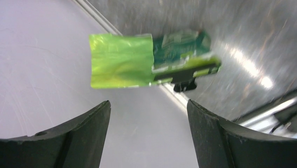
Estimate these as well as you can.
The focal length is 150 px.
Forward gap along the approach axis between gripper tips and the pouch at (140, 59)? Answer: About 14.2 cm
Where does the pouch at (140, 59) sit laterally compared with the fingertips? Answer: 1.8 cm left
